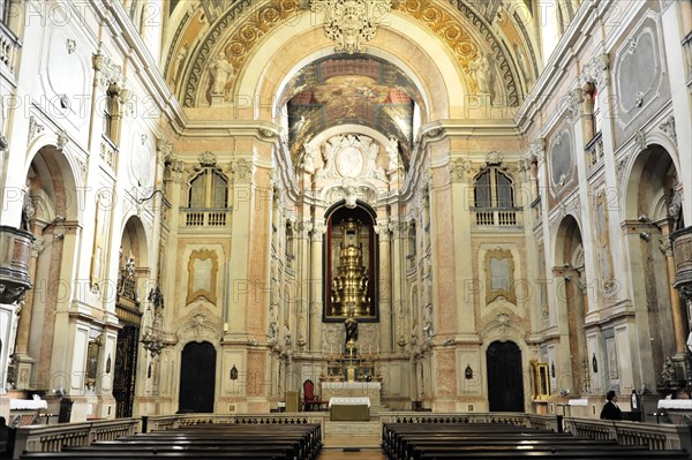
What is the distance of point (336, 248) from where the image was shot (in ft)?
108

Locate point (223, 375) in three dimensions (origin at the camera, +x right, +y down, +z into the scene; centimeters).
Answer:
(-362, 428, 1981)

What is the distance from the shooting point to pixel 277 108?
2348cm

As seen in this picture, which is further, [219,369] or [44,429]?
[219,369]

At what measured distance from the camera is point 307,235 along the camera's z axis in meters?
30.7

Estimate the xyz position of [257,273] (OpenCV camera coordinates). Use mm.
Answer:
(-2727, 1354, 20797)

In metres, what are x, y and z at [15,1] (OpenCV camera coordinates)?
(-5.49, -3.80, 11.19)

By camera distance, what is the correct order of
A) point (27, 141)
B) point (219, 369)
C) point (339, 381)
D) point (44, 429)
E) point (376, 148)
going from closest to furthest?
point (44, 429) < point (27, 141) < point (219, 369) < point (339, 381) < point (376, 148)

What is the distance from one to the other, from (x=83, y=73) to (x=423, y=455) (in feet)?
36.9

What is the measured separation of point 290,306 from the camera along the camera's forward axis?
1107 inches

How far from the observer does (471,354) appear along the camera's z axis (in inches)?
792

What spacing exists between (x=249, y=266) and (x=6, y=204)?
34.2 ft

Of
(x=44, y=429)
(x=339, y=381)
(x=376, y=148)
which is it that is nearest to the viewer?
(x=44, y=429)

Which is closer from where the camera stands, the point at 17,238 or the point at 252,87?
the point at 17,238

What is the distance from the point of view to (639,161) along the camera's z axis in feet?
43.5

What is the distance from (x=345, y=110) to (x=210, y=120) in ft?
32.5

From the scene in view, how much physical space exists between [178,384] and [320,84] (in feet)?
42.9

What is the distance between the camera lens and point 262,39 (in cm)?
2241

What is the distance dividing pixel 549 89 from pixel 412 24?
20.0ft

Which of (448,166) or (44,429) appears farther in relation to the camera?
(448,166)

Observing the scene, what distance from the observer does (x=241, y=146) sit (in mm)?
21516

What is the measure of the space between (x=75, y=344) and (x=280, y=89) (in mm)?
12480

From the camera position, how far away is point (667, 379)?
1233cm
